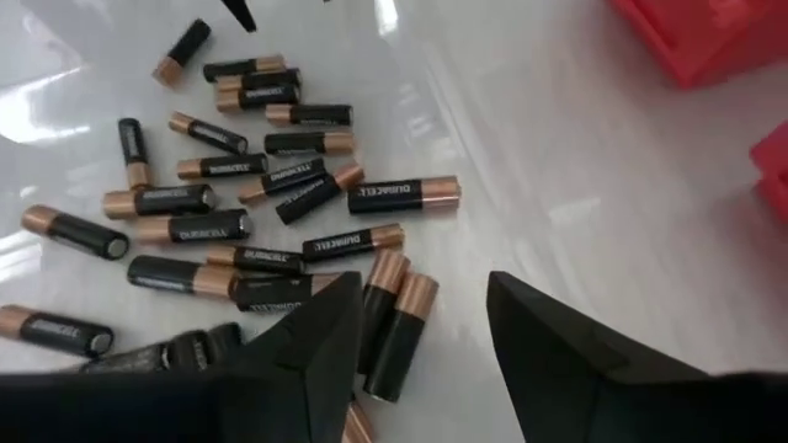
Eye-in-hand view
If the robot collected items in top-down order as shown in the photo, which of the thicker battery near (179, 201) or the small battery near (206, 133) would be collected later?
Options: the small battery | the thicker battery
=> the thicker battery
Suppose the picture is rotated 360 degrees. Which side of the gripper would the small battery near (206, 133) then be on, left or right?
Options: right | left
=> left
